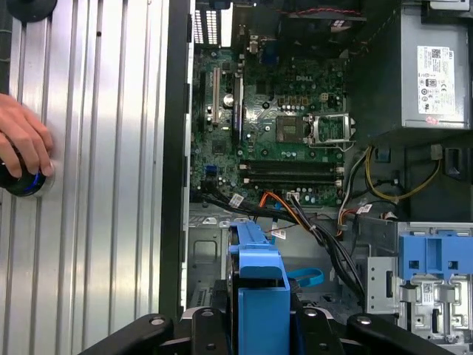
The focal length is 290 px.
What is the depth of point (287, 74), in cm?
46.4
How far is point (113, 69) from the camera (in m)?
0.474
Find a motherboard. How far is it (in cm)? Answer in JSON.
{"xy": [271, 126], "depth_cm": 46.1}
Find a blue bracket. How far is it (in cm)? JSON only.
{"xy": [442, 254], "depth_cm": 30.6}
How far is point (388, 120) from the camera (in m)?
0.352
